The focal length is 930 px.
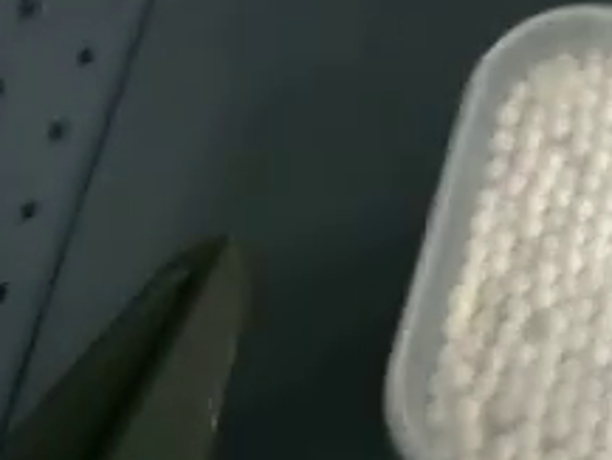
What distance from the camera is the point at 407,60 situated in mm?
282

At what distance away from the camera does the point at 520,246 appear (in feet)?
0.487

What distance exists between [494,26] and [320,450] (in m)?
0.130

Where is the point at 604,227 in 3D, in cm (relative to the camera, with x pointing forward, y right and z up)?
(14.3, 4.7, 0.1)

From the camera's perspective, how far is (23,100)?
0.308 meters

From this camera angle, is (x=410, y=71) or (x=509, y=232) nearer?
(x=509, y=232)

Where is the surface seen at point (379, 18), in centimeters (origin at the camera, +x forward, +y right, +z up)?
(29.3, 2.4, 6.4)

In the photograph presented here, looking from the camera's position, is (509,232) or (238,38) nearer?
(509,232)

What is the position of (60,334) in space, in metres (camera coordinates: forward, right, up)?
(0.302, -0.070, -0.032)

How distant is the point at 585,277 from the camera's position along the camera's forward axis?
142mm

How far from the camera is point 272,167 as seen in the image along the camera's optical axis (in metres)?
0.289

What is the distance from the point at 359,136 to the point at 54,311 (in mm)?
108

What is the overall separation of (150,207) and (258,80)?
0.168ft

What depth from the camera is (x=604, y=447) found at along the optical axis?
0.132 meters

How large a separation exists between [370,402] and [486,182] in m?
0.103

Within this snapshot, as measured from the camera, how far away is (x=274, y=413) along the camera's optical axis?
0.254m

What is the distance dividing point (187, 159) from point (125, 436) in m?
0.217

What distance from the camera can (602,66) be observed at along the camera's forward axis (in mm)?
151

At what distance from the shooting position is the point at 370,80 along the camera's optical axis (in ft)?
0.935

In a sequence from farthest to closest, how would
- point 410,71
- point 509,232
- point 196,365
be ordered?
point 410,71 > point 509,232 > point 196,365

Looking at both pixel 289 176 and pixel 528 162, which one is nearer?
pixel 528 162

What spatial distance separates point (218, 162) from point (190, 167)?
10mm

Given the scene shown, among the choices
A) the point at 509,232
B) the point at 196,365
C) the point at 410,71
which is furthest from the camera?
the point at 410,71
